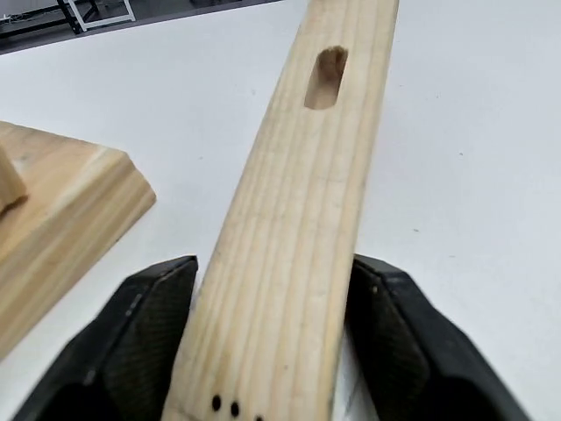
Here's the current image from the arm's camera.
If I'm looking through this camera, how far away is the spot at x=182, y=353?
The camera is 69 millimeters from the spot at x=182, y=353.

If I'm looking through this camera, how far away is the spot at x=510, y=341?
The camera is 80 millimeters from the spot at x=510, y=341.

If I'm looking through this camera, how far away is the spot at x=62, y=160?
The camera is 109 millimeters from the spot at x=62, y=160.

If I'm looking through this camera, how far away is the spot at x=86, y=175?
The camera is 102 millimeters from the spot at x=86, y=175.

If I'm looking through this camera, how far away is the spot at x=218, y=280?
The camera is 74 millimeters from the spot at x=218, y=280.

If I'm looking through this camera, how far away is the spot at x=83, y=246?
The camera is 104 millimeters from the spot at x=83, y=246.

